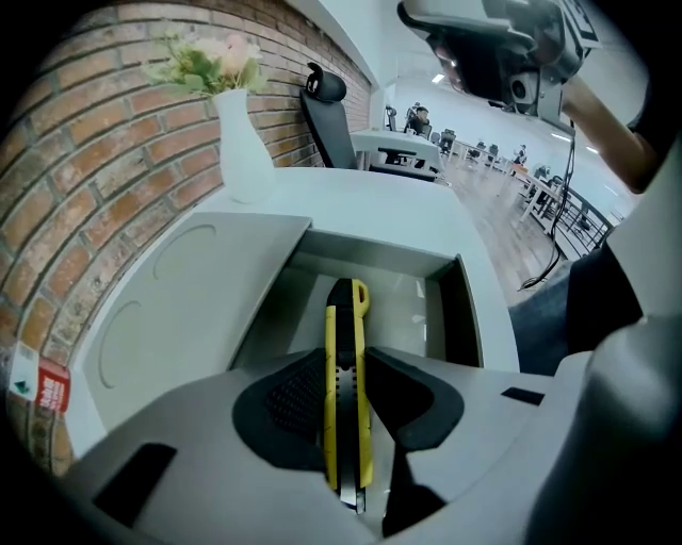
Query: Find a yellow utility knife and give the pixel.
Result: (x=345, y=314)
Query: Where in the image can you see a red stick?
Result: I can't see the red stick here.
